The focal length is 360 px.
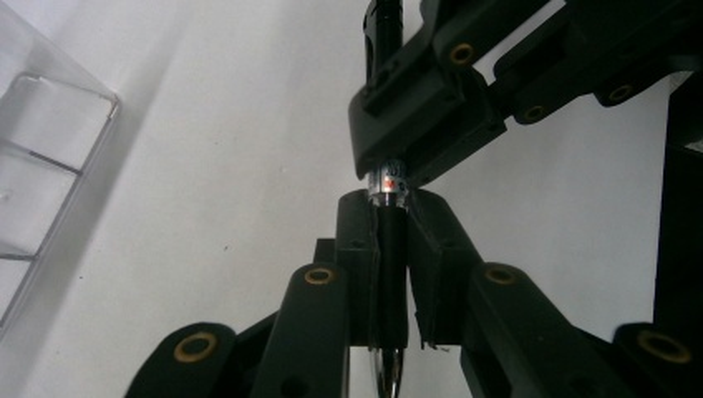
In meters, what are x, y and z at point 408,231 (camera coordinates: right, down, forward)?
(0.015, 0.008, 0.092)

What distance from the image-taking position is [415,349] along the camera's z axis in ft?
0.486

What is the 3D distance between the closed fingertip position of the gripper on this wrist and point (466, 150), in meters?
0.037

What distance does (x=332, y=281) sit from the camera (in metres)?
0.070

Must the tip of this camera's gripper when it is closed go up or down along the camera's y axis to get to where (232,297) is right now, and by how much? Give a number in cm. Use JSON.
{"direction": "down", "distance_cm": 3.5}

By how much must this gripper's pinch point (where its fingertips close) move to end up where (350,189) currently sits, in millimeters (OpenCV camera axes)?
(-10, -12, 52)

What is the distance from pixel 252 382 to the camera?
0.201 ft

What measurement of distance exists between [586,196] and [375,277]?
13.4 cm

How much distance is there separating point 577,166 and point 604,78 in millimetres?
83

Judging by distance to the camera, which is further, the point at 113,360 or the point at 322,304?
the point at 113,360

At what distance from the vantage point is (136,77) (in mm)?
182

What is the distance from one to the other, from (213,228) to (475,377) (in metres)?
0.129

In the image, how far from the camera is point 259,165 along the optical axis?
16.9cm

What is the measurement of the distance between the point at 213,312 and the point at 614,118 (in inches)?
8.07

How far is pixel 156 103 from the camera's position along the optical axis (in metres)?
0.178

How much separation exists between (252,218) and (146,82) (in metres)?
0.092

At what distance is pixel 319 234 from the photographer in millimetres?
161

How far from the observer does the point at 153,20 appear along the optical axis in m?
0.190

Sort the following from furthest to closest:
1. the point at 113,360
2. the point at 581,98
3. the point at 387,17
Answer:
the point at 581,98, the point at 113,360, the point at 387,17

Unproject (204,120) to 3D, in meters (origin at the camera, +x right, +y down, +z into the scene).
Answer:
(-0.072, -0.039, 0.175)

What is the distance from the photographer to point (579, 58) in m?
0.090

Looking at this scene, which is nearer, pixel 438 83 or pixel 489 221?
pixel 438 83

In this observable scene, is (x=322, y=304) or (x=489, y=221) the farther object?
(x=489, y=221)

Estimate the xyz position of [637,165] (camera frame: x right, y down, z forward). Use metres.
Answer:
(0.132, -0.016, 0.165)

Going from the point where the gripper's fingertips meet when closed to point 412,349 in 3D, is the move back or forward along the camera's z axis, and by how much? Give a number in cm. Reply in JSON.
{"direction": "forward", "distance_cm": 3.5}

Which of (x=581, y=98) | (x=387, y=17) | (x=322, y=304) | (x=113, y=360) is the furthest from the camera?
(x=581, y=98)

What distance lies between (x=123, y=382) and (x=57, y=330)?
3.7 centimetres
